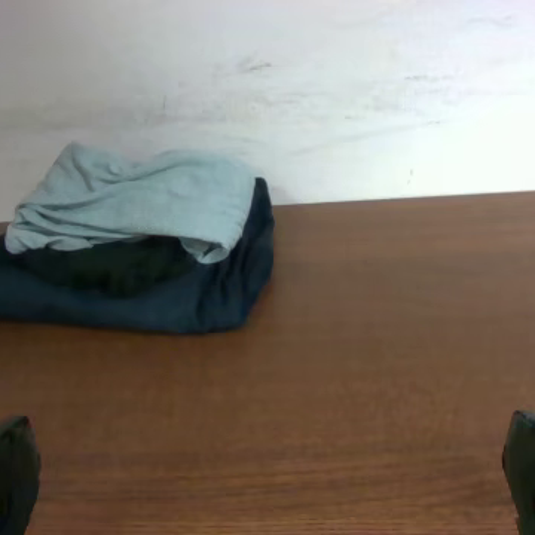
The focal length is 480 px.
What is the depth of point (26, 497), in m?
0.091
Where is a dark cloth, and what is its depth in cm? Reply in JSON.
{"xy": [119, 268], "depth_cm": 40.7}
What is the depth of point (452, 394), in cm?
32.4
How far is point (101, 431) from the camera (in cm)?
32.0
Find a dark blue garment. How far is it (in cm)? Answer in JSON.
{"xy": [202, 302], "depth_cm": 39.7}
